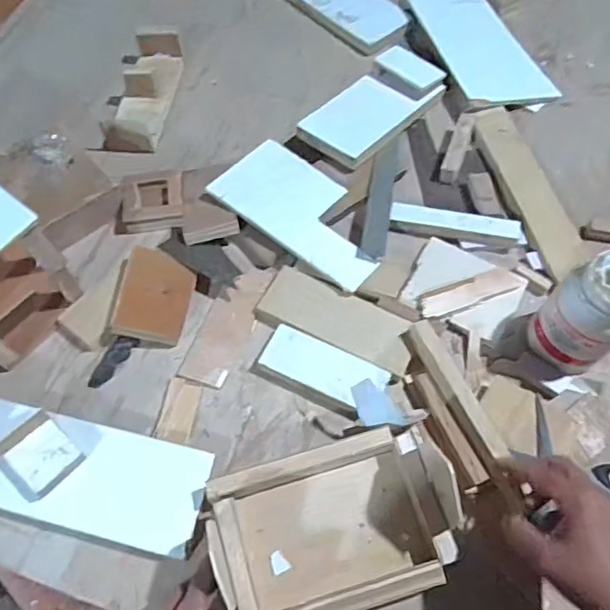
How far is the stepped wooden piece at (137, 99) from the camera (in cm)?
76.0
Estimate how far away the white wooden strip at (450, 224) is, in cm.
64.0
